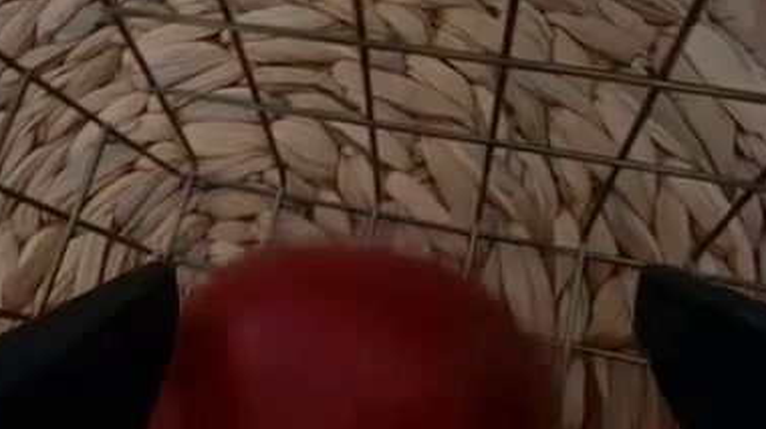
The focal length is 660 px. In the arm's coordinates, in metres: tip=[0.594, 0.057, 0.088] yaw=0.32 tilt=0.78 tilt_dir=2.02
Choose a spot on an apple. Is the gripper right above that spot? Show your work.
Apple: at (347, 391)
Spot straight below the gripper: (434, 366)
Gap right in the picture ≈ -0.011 m
Gap up in the picture ≈ -0.016 m
Picture right, in the arm's axes = (cos(yaw), sin(yaw)) = (cos(0.32), sin(0.32)) = (0.949, 0.315)
Picture up, in the arm's axes = (-sin(yaw), cos(yaw)) = (-0.315, 0.949)
Move = gap right × picture right + gap up × picture up = -0.011 × (0.949, 0.315) + (-0.016) × (-0.315, 0.949) = (-0.005, -0.019) m
Target = tip + move = (0.594, 0.057) + (-0.005, -0.019) = (0.589, 0.038) m
Length of the move = √((-0.005)² + (-0.019)²) = 0.01965 m
Lined up (within 0.02 m)? 0.01965 < 0.02, so yes
